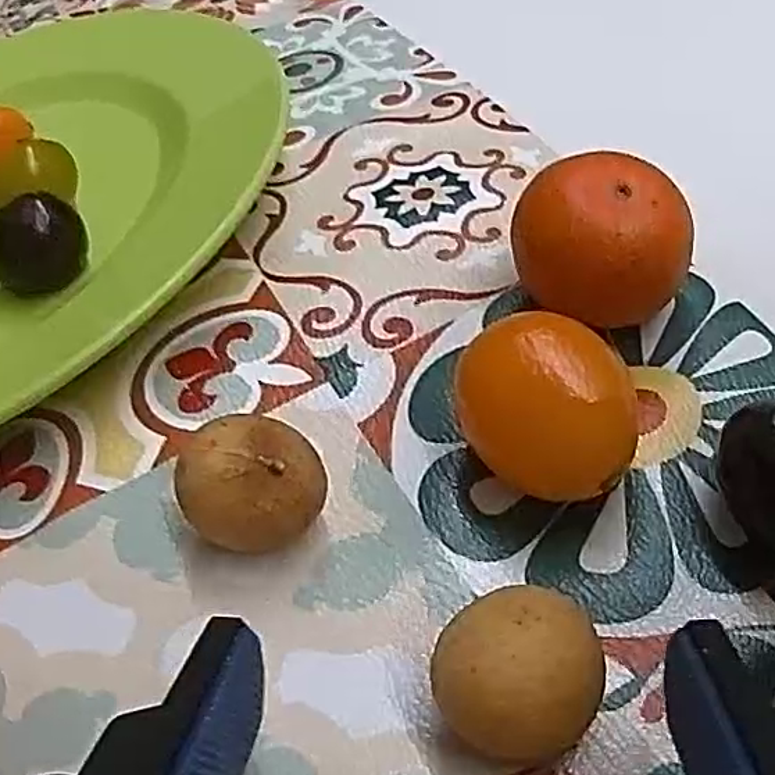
After flipping this image so left swaps with right, is the larger orange at (545, 392) on the left or right?
Answer:
left
Measured horizontally, which side edge of the photo is a longer distance from the tan round fruit at (514, 654): left or right?
Answer:
left
Which of the larger orange at (545, 392) or the tan round fruit at (514, 654) survives longer if the picture is cropped downward from its top?
Answer:
the tan round fruit
Does a rightward nudge carry the larger orange at (545, 392) toward the centre or away from the centre of the image?
Answer:
away from the centre
